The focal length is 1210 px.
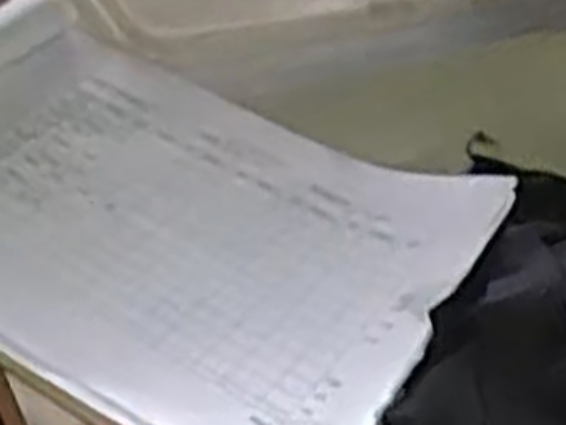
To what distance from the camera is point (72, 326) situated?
557 millimetres

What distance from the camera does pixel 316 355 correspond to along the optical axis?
55.1 centimetres

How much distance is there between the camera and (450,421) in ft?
1.654

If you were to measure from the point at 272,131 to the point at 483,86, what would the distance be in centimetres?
12.1

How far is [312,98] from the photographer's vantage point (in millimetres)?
721

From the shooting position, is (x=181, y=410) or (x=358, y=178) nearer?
(x=181, y=410)

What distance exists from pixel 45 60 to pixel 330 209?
0.669 feet

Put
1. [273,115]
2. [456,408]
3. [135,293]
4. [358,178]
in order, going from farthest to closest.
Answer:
[273,115]
[358,178]
[135,293]
[456,408]

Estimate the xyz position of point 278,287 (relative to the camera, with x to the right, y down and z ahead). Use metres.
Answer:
(-0.002, 0.036, 0.585)

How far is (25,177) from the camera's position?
641mm

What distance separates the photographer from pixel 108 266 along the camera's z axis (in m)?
0.596

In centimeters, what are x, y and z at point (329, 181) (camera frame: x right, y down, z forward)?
(2.4, -1.6, 64.7)

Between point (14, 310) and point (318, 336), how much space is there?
5.62 inches

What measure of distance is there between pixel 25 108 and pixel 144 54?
91 millimetres

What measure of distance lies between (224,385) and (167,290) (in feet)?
0.224

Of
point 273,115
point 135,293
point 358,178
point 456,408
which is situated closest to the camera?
point 456,408

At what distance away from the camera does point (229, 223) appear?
2.040 feet

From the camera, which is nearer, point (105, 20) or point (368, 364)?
point (368, 364)

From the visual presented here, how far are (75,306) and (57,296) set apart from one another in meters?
0.012

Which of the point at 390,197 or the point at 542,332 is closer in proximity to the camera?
the point at 542,332

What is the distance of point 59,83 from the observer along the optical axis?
0.693m

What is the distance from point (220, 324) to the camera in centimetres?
56.1

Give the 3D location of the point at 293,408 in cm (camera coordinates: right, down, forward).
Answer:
(0.5, 8.5, 52.6)
